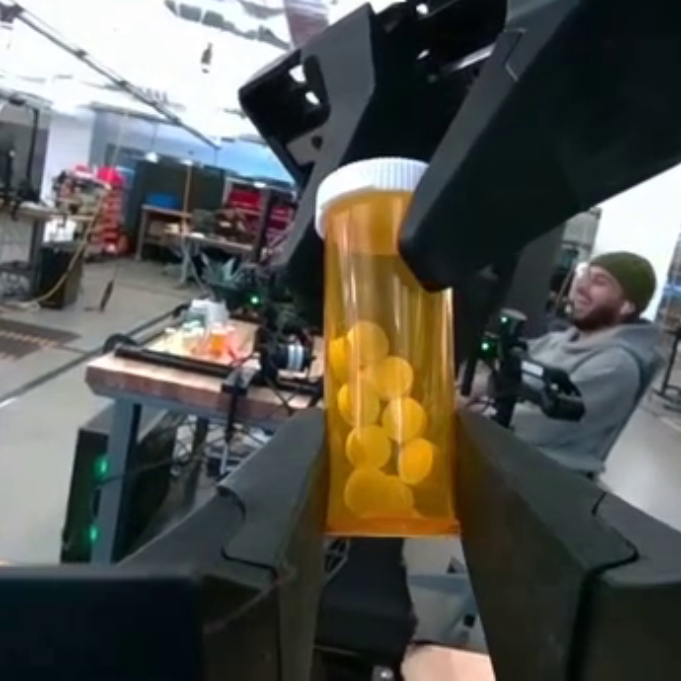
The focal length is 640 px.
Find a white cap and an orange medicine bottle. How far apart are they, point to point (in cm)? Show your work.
White cap: at (379, 174), depth ≈ 10.8 cm
Orange medicine bottle: at (387, 318), depth ≈ 10.4 cm
Difference across the image ≈ 2.5 cm
Depth difference = 10.8 − 10.4 = 0.4 cm
Total distance = √(difference across the image² + depth difference²) = √(2.5² + 0.4²) = 2.5 cm
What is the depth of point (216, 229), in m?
5.908
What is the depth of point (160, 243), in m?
5.977
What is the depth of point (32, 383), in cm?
376.7
